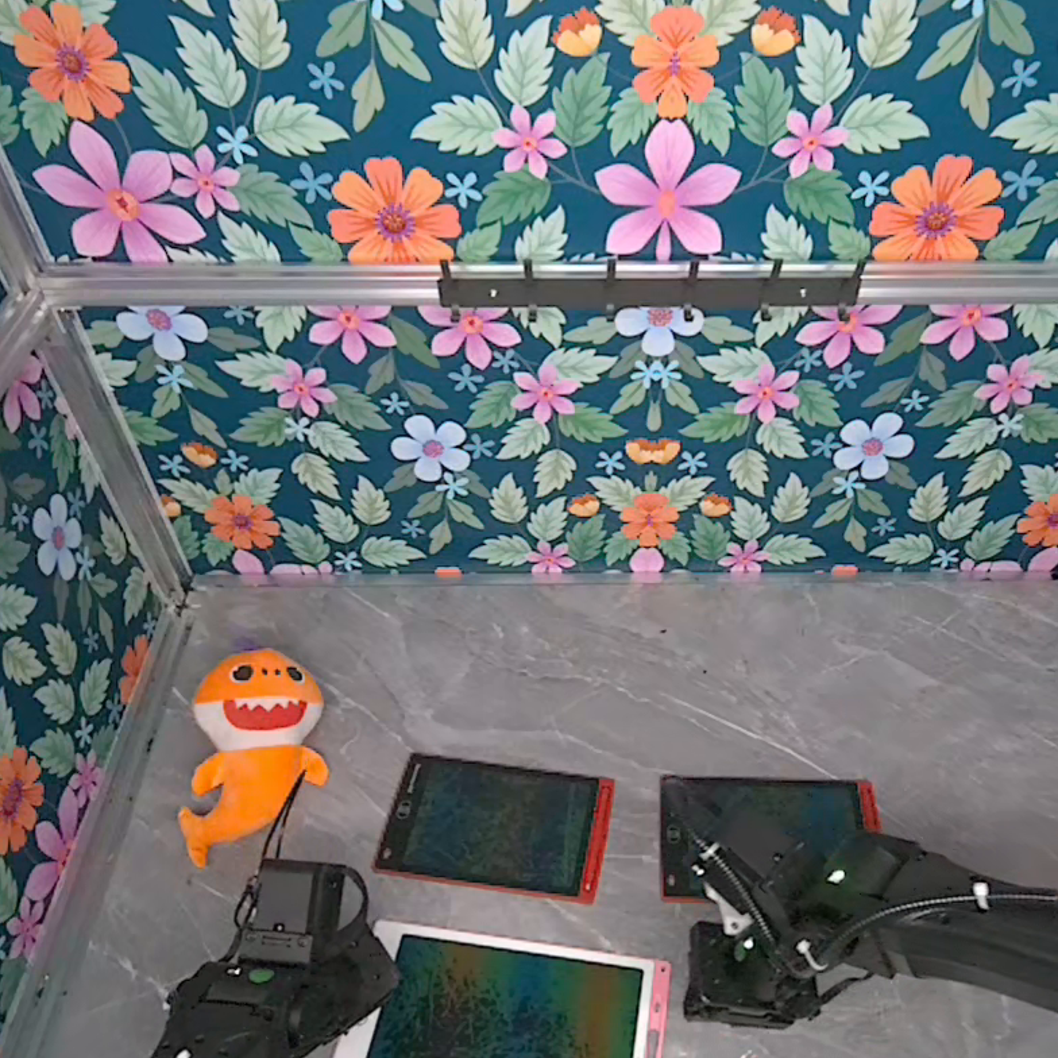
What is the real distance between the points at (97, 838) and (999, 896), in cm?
91.8
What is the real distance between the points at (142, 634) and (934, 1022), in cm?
99.3
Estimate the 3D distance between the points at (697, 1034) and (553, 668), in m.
0.443
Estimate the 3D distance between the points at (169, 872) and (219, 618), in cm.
35.3
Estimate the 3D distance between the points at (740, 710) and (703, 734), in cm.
5.3
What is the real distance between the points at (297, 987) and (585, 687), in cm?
55.8
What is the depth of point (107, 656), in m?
1.132
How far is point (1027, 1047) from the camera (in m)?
0.870
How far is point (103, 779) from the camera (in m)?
1.108
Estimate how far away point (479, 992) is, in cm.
89.8
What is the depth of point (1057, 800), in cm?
103.2
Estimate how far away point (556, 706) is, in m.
1.108
